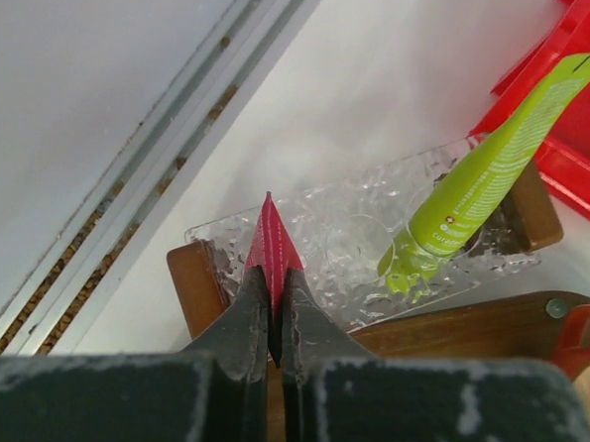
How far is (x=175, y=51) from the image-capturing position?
0.323 meters

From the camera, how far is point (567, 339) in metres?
0.222

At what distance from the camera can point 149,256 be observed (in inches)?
11.08

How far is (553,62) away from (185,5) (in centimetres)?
23.7

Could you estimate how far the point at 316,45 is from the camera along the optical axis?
0.307 meters

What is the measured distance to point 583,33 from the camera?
1.022 ft

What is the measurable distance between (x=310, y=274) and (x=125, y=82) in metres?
0.182

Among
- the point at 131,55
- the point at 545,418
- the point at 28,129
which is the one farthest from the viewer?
the point at 131,55

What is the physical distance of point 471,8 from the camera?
0.315 meters

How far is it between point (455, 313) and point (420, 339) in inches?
1.03

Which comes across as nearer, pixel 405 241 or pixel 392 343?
pixel 405 241

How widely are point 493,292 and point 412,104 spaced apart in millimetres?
139

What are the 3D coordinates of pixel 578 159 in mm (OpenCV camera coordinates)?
(165, -36, 251)

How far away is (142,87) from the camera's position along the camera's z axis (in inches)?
12.37

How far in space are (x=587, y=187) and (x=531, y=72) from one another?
79 mm

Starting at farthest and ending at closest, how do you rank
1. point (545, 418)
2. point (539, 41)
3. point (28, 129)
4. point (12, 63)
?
point (539, 41), point (28, 129), point (12, 63), point (545, 418)

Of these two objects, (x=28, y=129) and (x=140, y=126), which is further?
(x=140, y=126)

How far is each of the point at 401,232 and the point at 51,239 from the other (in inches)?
10.07

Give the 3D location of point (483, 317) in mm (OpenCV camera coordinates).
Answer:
(112, 58, 255)

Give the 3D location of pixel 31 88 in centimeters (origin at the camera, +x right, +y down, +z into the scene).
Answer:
(-13.9, -7.0, 22.0)

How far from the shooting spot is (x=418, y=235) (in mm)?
223

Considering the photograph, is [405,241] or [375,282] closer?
[405,241]

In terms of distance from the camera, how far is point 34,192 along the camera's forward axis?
0.888ft
